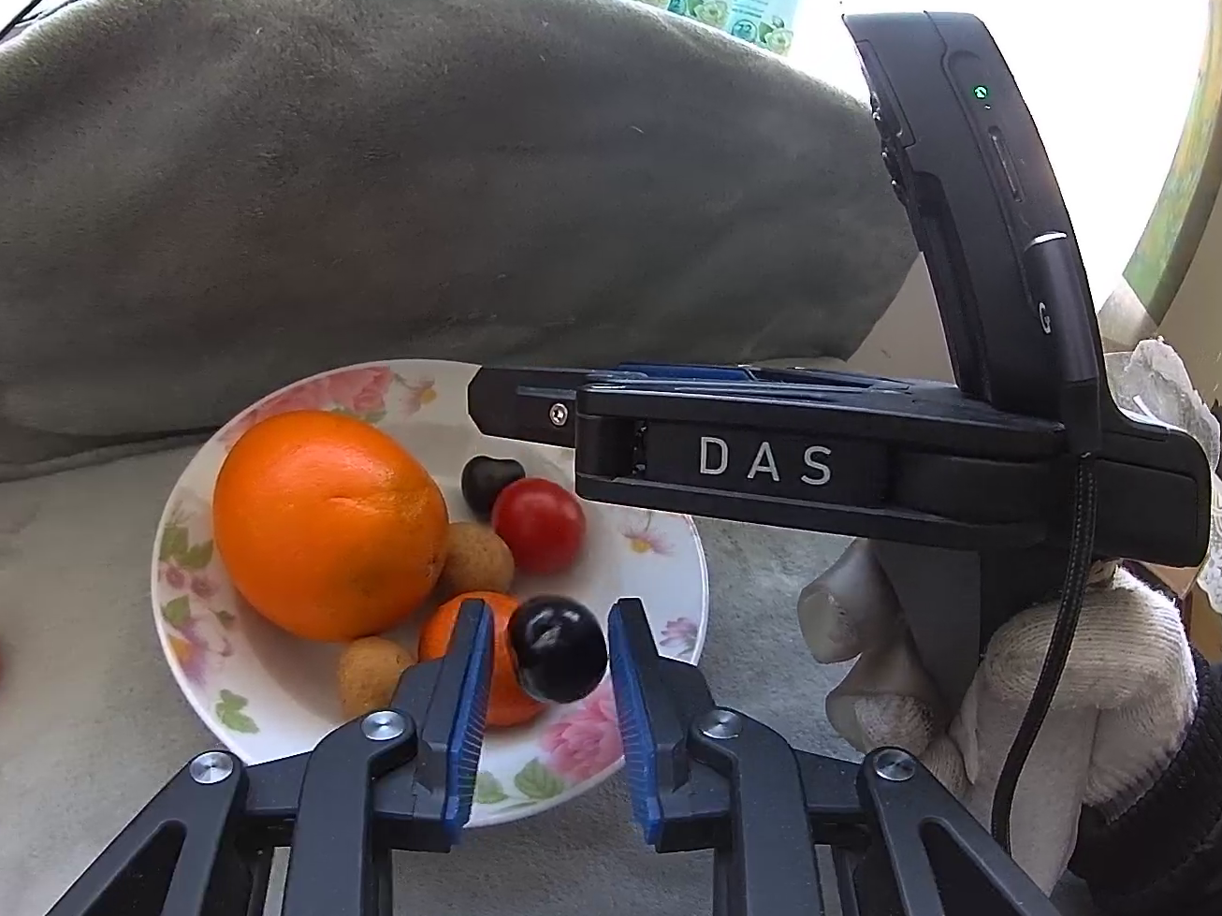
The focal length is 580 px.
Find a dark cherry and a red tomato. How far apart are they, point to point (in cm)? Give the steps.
Dark cherry: pixel (490, 483), depth ~ 20.9 cm
Red tomato: pixel (540, 525), depth ~ 18.9 cm
Offset in the image plane ~ 2.3 cm
Depth offset = 20.9 - 18.9 = 2.0 cm
Straight-line distance = sqrt(offset in the image plane**2 + depth offset**2) = sqrt(2.3**2 + 2.0**2) = 3.0 cm
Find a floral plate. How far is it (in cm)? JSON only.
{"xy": [661, 595], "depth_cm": 18.1}
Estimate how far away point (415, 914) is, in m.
0.115
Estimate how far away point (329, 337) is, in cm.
22.2
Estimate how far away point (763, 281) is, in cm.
30.9
